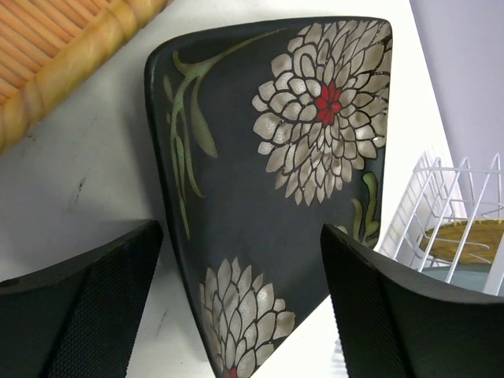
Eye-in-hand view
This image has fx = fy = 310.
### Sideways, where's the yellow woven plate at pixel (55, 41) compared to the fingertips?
left 5.1 cm

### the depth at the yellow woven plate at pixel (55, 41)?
approx. 8.8 cm

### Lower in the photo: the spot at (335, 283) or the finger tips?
the spot at (335, 283)

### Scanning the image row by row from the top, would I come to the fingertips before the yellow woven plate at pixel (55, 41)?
no

